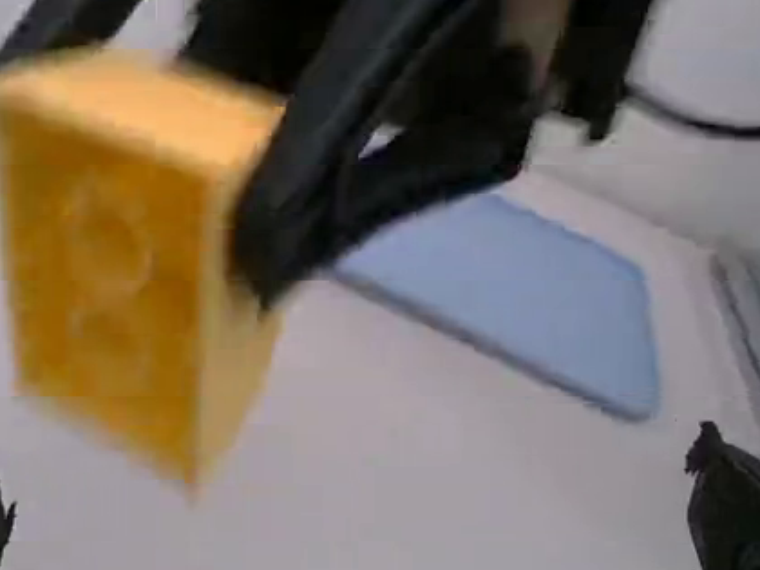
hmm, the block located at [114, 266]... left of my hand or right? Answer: Left.
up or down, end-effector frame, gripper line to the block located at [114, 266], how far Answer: Up: 3.5 centimetres.
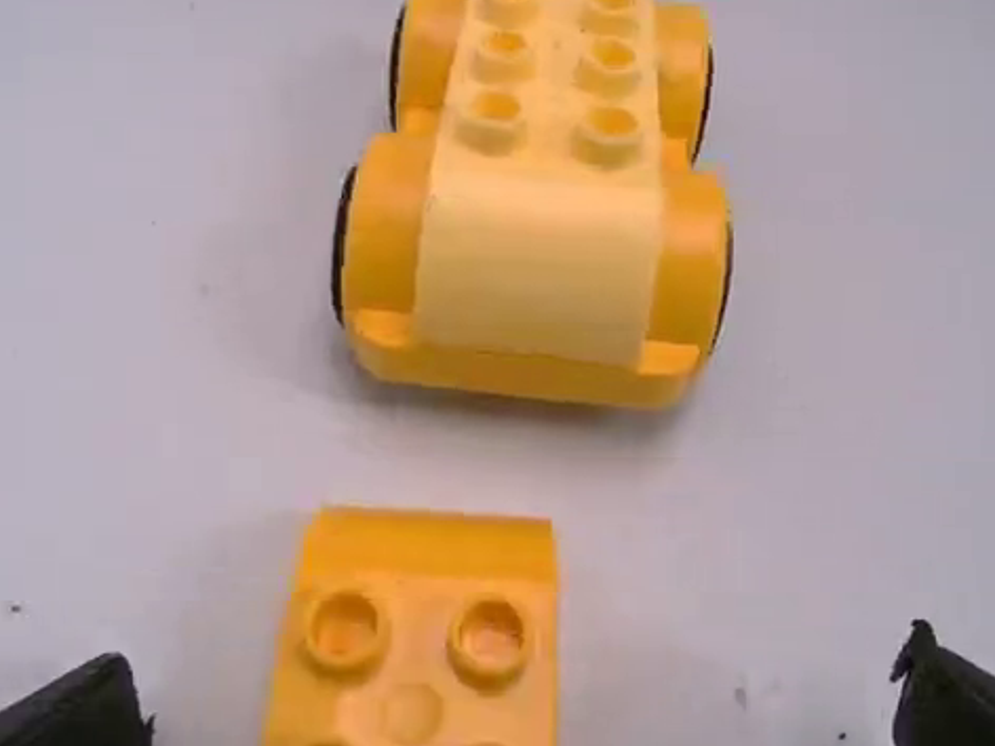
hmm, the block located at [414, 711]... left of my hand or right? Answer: Left.
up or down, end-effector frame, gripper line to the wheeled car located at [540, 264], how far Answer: Up: 4.0 centimetres.
